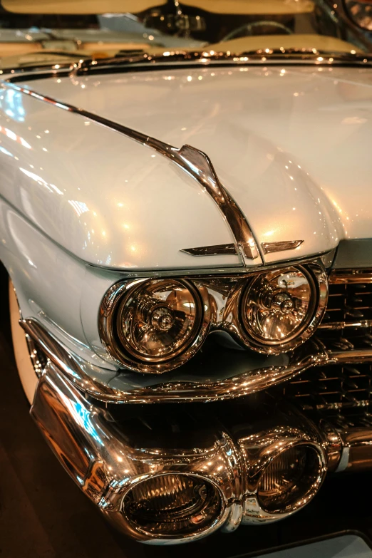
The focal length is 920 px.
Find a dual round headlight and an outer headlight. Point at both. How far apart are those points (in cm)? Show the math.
Dual round headlight: at (209, 304), depth: about 157.9 cm
Outer headlight: at (153, 324), depth: about 156.1 cm
Difference across the image: about 10.1 cm
Depth difference = 157.9 - 156.1 = 1.8 cm
Distance = sqrt(difference across the image^2 + depth difference^2) = sqrt(10.1^2 + 1.8^2) = 10.3 cm
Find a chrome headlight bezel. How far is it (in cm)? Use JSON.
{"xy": [210, 315], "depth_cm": 158.5}
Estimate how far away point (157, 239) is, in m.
1.523
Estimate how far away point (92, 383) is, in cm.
159.9
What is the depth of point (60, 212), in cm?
160.9
